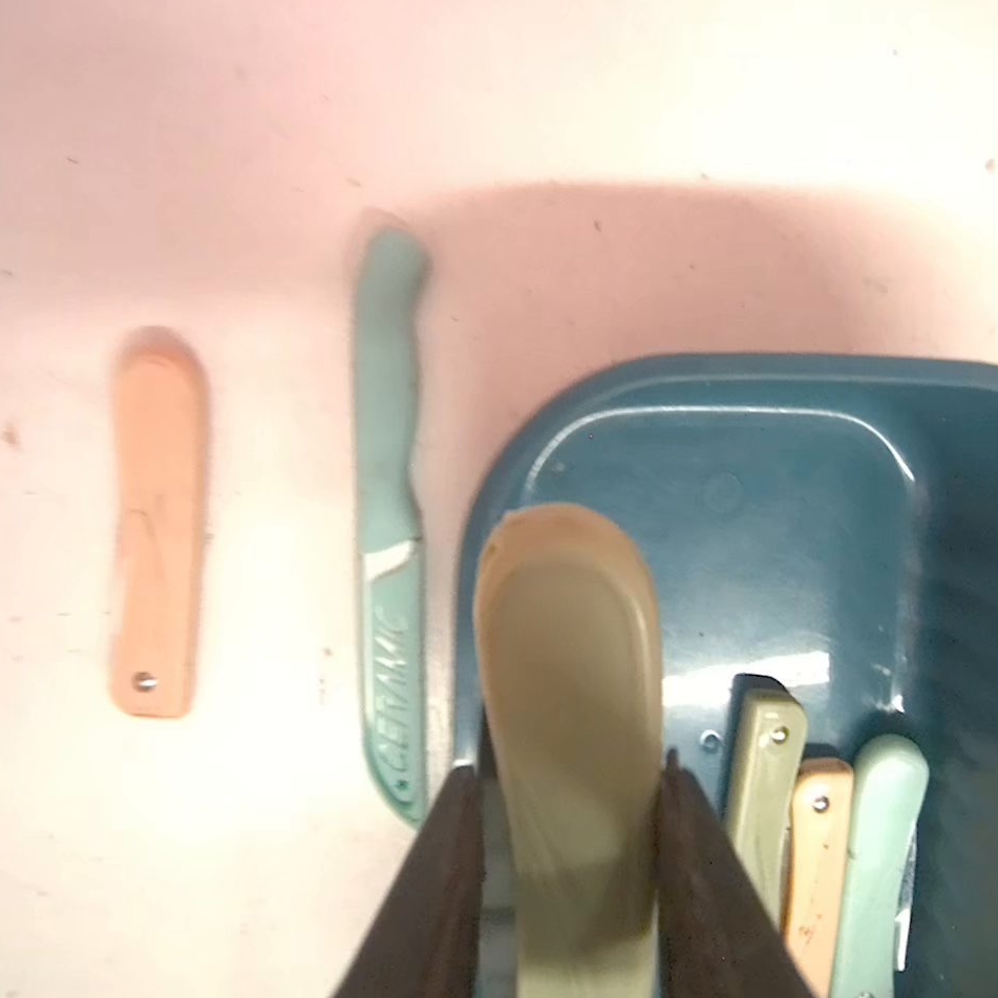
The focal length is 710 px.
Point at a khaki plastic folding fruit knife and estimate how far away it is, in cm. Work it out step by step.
Location: (566, 662)
Endpoints: (497, 782), (663, 771)
Size in pixels = √((663 − 497)² + (782 − 771)²) = 166 px
Physical size ≈ 2.1 cm
Distance from the camera = focal length × physical size / size in pixels = 710 × 2.1 / 166 = 9.0 cm
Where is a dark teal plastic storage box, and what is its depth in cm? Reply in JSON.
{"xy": [807, 529], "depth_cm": 22.3}
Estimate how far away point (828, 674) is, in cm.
22.9
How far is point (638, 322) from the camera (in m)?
0.213
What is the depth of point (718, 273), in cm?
21.4
